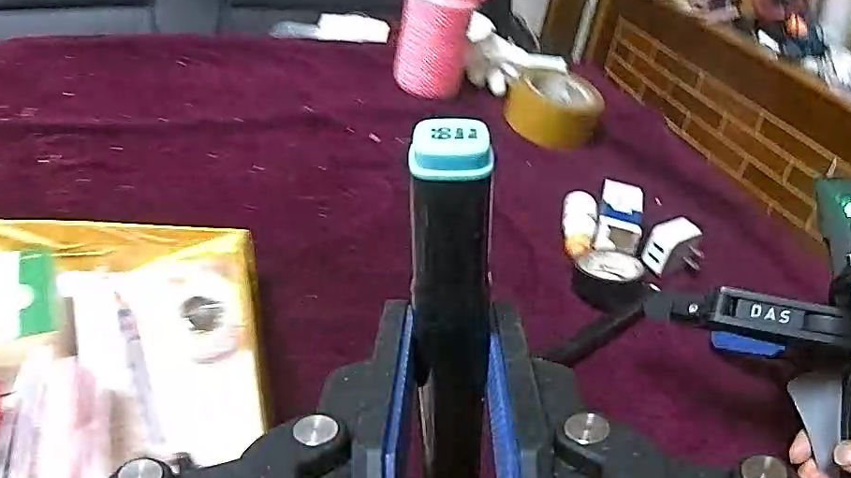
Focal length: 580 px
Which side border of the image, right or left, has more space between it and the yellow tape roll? left
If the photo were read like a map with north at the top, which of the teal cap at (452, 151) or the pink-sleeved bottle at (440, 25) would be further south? the teal cap
